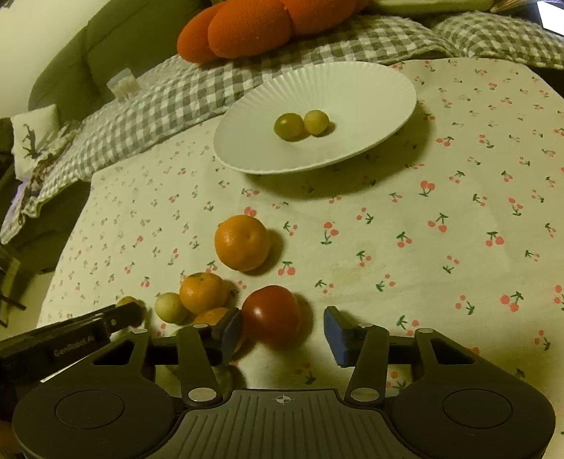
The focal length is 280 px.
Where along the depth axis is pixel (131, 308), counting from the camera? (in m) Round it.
0.19 m

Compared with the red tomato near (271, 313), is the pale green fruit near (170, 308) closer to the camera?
No

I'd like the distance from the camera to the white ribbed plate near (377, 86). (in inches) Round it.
10 in

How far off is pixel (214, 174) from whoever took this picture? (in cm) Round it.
30 cm

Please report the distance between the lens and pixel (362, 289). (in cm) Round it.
17 cm

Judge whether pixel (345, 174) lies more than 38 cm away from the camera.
No

